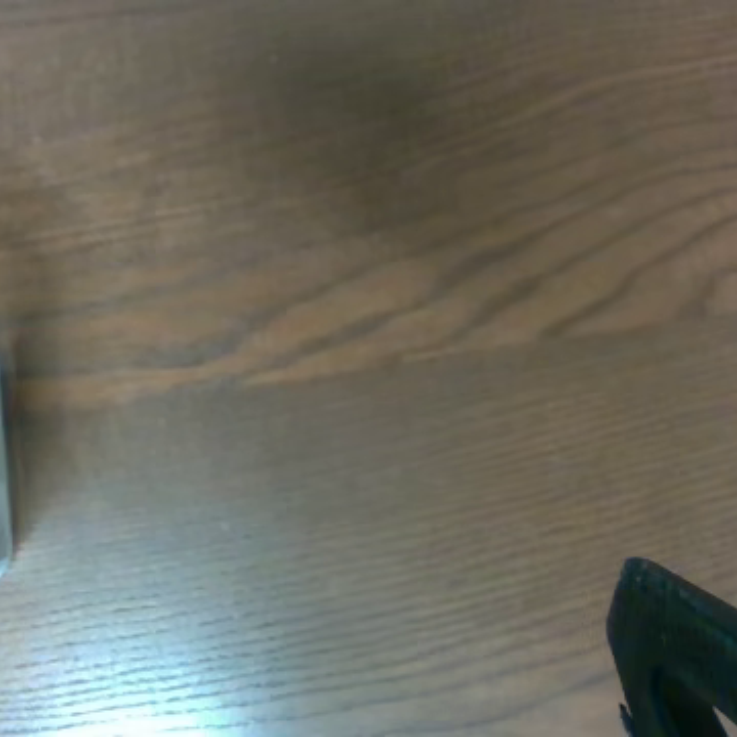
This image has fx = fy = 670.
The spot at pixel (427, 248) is 0.0 centimetres above the table.
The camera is 30.9 centimetres above the table.
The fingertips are 21.2 centimetres off the table.
